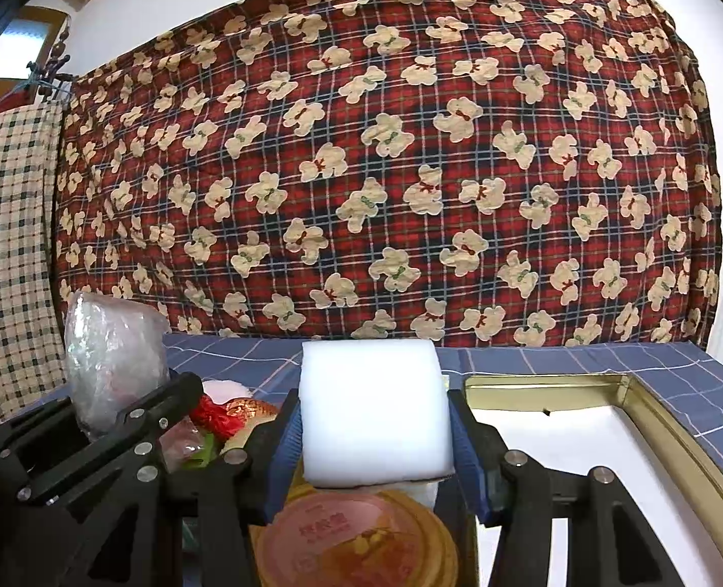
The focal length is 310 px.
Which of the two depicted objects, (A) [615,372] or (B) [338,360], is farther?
(A) [615,372]

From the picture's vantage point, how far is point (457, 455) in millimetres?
88

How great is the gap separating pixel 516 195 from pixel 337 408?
442mm

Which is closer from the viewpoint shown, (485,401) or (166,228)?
(485,401)

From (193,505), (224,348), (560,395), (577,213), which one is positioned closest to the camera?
(193,505)

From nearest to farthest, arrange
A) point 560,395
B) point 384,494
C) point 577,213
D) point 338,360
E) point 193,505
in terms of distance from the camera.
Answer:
point 193,505, point 338,360, point 384,494, point 560,395, point 577,213

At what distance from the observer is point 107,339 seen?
3.73 inches

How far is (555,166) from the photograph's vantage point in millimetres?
396

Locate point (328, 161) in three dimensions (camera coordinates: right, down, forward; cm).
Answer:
(-5.1, -20.0, 44.3)

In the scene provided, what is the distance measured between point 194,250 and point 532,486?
59.1cm

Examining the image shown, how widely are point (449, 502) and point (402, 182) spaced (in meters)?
0.403

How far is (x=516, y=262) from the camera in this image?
0.450 m

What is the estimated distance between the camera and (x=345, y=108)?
0.422 m

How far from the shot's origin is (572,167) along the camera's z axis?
0.391 metres

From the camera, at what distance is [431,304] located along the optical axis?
482 millimetres

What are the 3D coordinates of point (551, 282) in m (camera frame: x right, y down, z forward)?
(0.311, -0.023, 0.446)

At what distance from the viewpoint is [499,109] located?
38.3 centimetres

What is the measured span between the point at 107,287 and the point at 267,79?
0.631 meters

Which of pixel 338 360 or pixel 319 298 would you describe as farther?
pixel 319 298

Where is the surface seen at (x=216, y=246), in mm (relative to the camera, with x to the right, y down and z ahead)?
(-256, -86, 509)

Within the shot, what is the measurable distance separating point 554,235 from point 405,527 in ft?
1.556

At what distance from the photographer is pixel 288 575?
0.090m

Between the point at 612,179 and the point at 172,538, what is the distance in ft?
2.097
